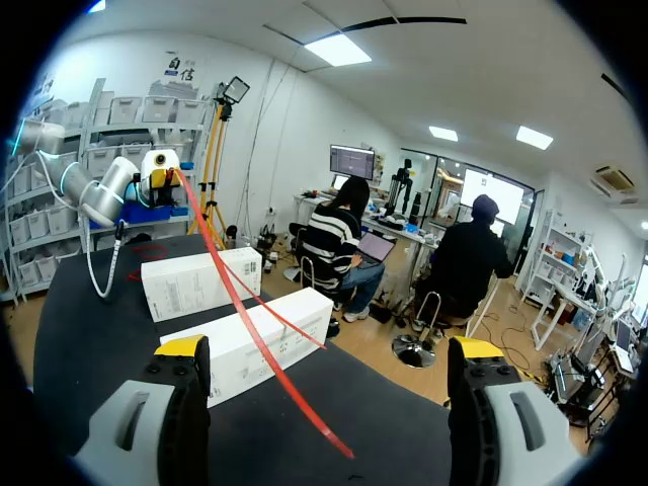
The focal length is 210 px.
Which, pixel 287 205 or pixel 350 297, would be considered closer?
pixel 350 297

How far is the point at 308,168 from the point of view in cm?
332.0

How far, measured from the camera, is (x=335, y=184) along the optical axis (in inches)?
102.60

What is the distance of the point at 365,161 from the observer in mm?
2288

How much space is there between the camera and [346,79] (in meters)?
2.562

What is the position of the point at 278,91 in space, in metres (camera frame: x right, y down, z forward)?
(-0.705, -2.181, 2.337)

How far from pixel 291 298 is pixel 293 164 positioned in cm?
307.6

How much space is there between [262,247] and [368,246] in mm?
1450

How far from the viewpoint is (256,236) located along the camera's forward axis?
300.8cm

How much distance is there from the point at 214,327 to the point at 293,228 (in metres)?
1.711

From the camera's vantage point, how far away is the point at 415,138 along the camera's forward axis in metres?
4.821

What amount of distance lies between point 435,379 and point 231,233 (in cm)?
225.4

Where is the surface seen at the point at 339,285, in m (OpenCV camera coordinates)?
(0.061, 0.221, 1.260)

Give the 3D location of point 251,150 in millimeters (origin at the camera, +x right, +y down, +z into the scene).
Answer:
(-1015, -1272, 2449)

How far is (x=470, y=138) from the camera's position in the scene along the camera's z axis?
328.0cm

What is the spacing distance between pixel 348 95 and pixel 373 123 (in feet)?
3.600

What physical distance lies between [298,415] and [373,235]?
1.541 metres

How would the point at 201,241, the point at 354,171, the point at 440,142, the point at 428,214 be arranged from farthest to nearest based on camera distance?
1. the point at 428,214
2. the point at 440,142
3. the point at 354,171
4. the point at 201,241

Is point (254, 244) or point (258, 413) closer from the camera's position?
point (258, 413)

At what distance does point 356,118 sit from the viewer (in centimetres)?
370.2

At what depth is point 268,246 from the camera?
2.625 meters

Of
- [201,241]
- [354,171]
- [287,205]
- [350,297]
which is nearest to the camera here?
[201,241]

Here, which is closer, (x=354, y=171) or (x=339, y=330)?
(x=339, y=330)
